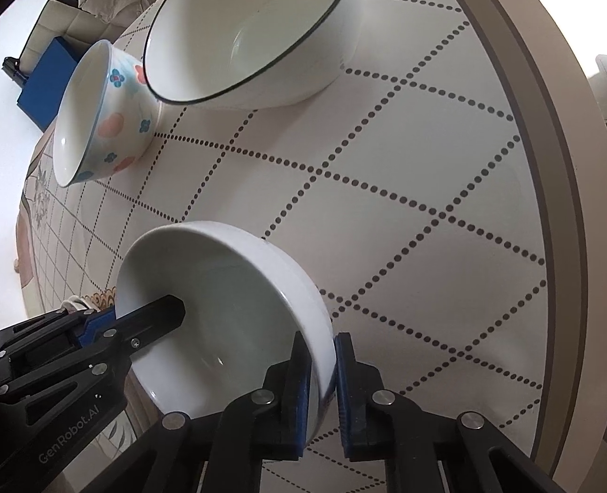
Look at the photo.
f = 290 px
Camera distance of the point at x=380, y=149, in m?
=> 0.123 meters
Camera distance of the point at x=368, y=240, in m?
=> 0.130 meters
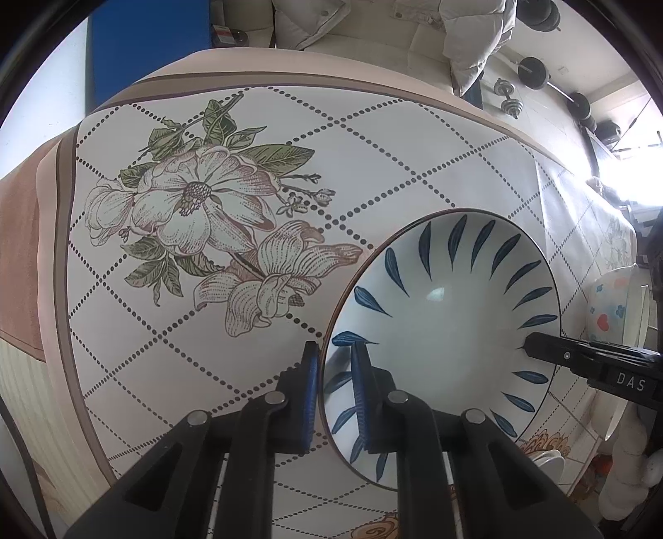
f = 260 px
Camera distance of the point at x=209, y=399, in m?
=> 0.126 meters
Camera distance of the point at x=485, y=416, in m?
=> 0.063 meters
